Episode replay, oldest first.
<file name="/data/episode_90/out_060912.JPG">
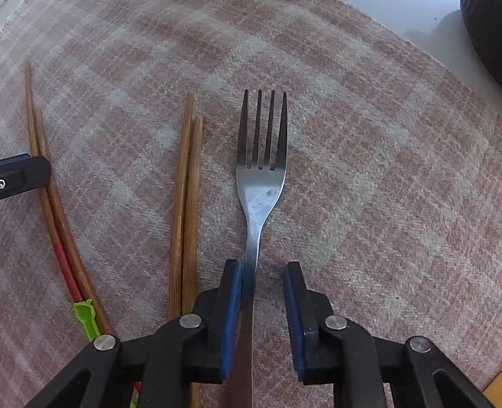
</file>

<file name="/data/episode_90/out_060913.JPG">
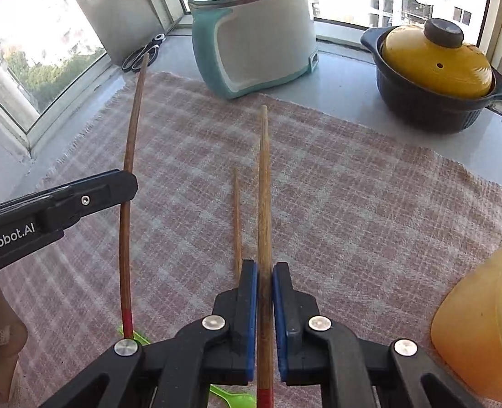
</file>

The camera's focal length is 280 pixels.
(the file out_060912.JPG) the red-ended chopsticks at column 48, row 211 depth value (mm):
141
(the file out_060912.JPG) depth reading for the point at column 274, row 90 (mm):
142
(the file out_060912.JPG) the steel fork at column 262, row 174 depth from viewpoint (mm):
134
